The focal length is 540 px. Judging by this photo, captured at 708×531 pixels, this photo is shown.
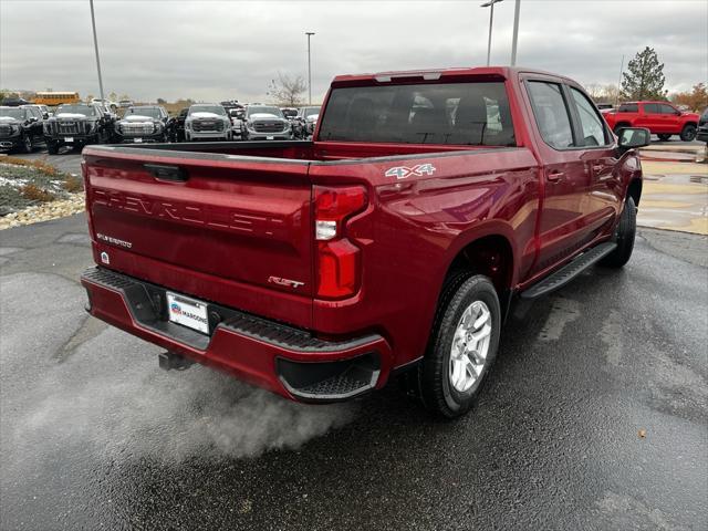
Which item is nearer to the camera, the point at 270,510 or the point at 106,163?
the point at 270,510

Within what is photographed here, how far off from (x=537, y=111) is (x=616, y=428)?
2.11m

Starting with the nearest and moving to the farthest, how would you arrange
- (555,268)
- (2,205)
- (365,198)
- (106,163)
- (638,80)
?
(365,198) → (106,163) → (555,268) → (2,205) → (638,80)

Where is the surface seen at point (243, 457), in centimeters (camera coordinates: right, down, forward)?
(-57, 99, 278)

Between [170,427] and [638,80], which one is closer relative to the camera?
[170,427]

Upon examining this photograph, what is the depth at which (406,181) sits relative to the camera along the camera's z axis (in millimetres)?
2311

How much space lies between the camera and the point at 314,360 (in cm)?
218

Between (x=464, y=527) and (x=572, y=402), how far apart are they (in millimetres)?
1375

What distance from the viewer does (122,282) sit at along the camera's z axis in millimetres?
3023

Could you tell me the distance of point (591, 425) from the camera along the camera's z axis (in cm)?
310

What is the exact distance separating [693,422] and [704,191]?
1076 centimetres

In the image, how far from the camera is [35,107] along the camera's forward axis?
24359mm

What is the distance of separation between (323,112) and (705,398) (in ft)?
11.4

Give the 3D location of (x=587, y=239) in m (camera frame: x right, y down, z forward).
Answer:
(2.13, -0.24, 4.89)

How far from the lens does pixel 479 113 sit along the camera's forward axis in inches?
143

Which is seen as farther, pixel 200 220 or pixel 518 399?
pixel 518 399

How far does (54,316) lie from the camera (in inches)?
182

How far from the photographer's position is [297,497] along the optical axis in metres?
2.51

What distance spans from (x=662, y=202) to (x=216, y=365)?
10.7 meters

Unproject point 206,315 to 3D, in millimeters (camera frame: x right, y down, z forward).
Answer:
(-720, 245, 2619)

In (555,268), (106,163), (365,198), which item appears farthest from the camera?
(555,268)

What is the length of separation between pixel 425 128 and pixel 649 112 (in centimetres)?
2739

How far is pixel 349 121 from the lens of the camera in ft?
14.2
